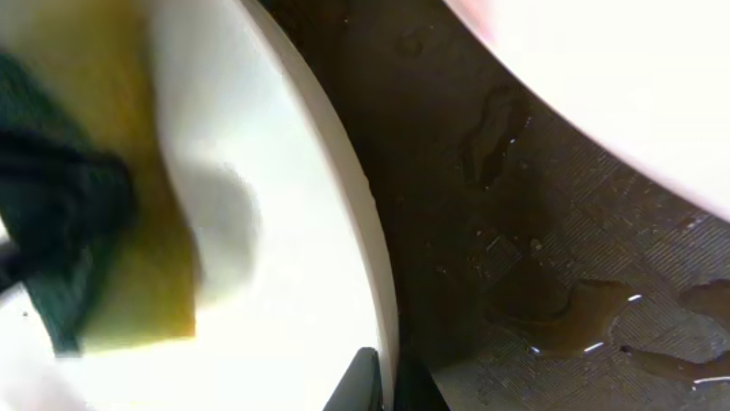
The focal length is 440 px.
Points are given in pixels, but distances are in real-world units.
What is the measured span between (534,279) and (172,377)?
12.5cm

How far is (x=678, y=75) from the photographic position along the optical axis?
0.063m

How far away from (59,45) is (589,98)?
130 mm

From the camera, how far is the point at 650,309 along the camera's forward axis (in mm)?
75

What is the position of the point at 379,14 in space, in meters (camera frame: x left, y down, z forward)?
(-0.003, -0.036, 0.084)

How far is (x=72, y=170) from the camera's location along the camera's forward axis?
0.112 meters

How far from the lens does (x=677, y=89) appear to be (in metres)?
0.064

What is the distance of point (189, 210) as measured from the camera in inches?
4.79

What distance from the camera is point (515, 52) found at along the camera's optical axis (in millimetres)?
74

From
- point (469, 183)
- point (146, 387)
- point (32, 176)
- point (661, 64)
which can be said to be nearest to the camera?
point (661, 64)

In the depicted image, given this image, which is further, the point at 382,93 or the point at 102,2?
the point at 102,2

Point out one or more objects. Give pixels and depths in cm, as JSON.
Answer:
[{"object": "sponge", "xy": [106, 266], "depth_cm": 12.0}]

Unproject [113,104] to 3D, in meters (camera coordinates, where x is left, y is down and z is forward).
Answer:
(0.067, -0.027, 0.121)

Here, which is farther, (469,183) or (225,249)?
(225,249)

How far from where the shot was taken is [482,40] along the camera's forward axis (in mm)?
76

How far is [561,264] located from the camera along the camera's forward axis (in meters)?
0.080

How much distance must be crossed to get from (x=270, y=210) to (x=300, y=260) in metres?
0.014
